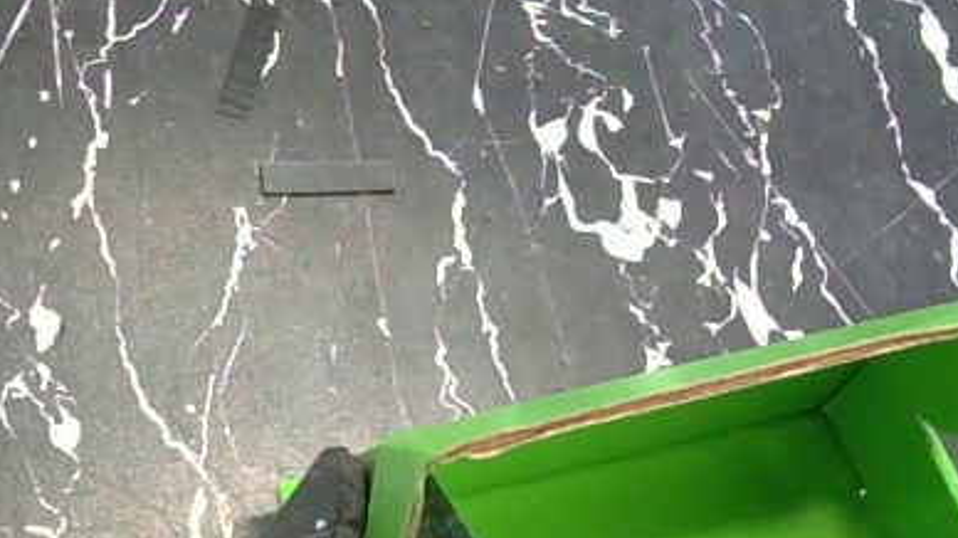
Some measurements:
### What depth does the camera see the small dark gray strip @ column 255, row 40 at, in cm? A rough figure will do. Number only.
24

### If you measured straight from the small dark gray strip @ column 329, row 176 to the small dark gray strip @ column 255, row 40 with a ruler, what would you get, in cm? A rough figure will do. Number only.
4

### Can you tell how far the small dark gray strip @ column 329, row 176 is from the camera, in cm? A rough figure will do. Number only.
24

